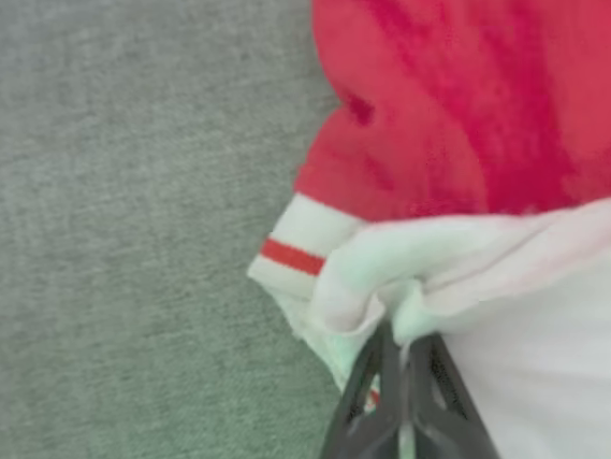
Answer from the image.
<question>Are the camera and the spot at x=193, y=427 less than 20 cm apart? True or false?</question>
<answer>True.</answer>
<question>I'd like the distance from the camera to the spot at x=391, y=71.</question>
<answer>About 10.3 cm.</answer>
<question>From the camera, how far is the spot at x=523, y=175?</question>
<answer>About 9.8 cm.</answer>
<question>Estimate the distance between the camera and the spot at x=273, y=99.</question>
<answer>About 10.8 cm.</answer>
